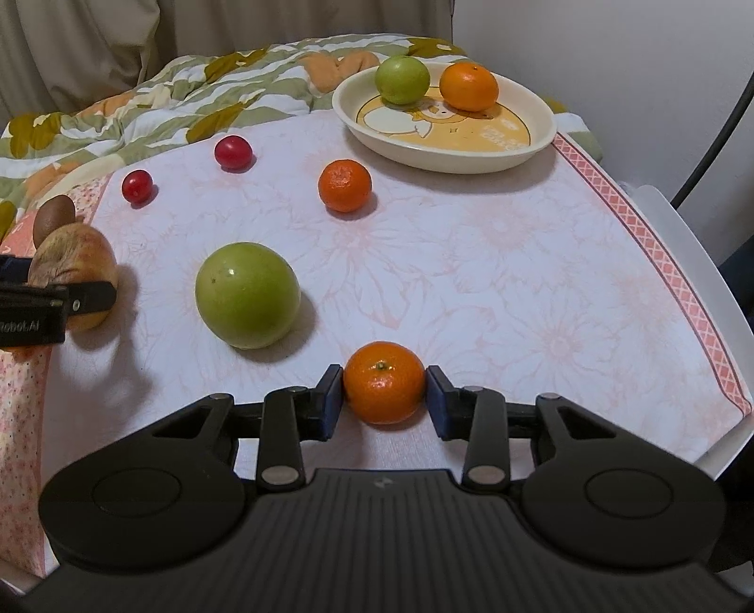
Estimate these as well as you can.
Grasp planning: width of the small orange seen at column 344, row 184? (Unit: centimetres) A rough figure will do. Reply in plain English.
The physical width of the small orange seen at column 344, row 184 comes out to 4 centimetres.
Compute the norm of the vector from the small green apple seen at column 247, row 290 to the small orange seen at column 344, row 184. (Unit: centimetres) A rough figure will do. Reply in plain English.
Straight-line distance, the small green apple seen at column 247, row 290 to the small orange seen at column 344, row 184: 10 centimetres.
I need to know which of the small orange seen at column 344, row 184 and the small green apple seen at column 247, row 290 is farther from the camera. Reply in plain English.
For the small orange seen at column 344, row 184 versus the small green apple seen at column 247, row 290, the deeper object is the small orange.
